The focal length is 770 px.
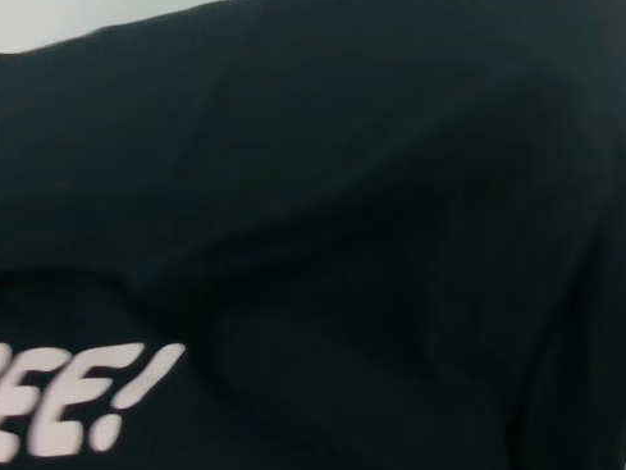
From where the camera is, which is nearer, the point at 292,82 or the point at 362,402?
the point at 362,402

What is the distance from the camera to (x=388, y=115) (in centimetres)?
38.2

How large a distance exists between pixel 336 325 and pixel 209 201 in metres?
0.117

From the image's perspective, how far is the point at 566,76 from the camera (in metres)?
0.337

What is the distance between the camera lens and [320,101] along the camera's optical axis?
0.415 m

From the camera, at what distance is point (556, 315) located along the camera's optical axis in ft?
0.893

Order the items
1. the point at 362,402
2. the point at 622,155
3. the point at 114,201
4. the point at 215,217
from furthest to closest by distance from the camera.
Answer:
the point at 114,201 → the point at 215,217 → the point at 622,155 → the point at 362,402

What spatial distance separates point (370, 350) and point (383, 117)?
13.7 cm

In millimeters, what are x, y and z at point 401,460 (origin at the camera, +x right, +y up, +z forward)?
(29, -73, 253)

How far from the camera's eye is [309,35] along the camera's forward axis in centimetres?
46.0

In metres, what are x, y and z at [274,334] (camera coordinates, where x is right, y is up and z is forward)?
(-0.016, -0.040, 0.314)

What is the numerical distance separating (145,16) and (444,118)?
35.6 cm

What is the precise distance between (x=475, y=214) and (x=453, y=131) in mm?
43

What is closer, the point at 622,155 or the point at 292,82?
the point at 622,155

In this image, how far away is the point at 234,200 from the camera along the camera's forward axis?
1.254 ft

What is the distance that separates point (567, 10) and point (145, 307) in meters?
0.249

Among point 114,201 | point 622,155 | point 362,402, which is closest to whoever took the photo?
point 362,402

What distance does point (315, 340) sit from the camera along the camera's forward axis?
0.304 metres

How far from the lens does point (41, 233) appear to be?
16.96 inches

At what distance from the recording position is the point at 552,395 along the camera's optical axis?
0.838 ft

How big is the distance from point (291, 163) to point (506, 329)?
156 millimetres

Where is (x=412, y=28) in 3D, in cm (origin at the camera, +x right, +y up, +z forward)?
(5.5, 11.3, 42.5)
